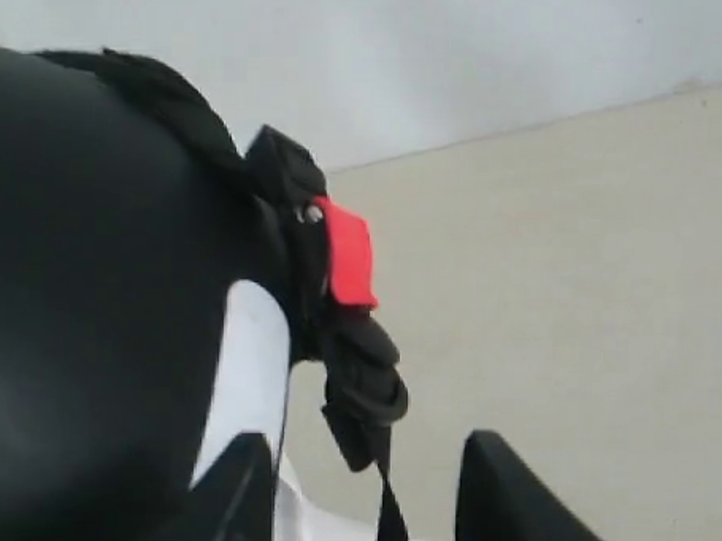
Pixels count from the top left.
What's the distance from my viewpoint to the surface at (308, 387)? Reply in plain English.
The distance from the camera to the surface at (308, 387) is 24.0 in.
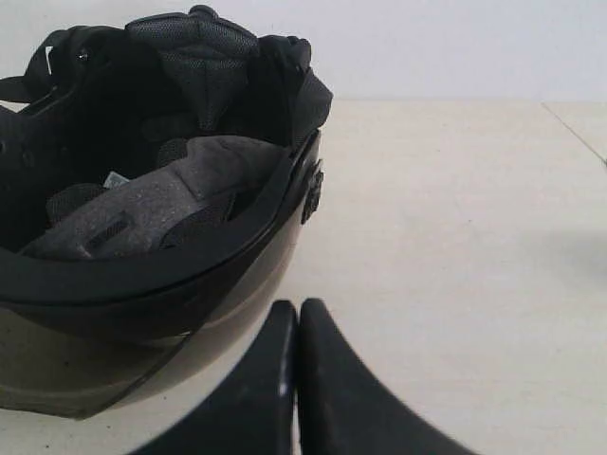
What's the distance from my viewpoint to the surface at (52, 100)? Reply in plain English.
The distance from the camera to the surface at (52, 100) is 12.8 in.
